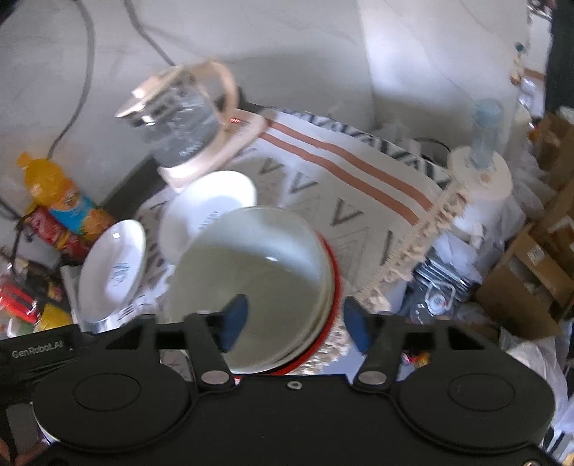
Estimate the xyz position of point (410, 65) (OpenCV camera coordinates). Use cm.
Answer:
(41.3, -60.8, 74.0)

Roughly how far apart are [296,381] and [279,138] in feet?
1.578

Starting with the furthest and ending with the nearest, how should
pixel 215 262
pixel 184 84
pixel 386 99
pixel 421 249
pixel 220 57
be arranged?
pixel 386 99
pixel 220 57
pixel 184 84
pixel 421 249
pixel 215 262

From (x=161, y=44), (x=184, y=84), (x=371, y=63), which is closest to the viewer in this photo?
(x=184, y=84)

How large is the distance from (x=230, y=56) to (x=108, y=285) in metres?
0.584

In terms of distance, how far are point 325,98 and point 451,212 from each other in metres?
0.674

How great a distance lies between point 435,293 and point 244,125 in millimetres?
720

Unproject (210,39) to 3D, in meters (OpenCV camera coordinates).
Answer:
(-0.194, -0.458, 0.474)

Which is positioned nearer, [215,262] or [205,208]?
[215,262]

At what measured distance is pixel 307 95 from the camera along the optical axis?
30.33 inches

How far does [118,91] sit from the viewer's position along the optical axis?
1.334 feet

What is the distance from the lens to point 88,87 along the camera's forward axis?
1.148ft

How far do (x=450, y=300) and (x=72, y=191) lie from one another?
1021 millimetres

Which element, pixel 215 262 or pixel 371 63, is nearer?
pixel 215 262

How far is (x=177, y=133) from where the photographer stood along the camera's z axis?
395 mm

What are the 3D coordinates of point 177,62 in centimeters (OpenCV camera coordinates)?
(-25.8, -38.7, 45.9)

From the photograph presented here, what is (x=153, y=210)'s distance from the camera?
47.4 centimetres

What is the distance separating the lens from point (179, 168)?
1.479 ft

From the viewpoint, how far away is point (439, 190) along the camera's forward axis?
0.332 meters

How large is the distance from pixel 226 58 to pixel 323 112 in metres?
0.419

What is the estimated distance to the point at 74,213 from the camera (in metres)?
0.390

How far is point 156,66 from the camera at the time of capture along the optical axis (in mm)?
433

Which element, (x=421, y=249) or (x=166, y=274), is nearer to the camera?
(x=421, y=249)
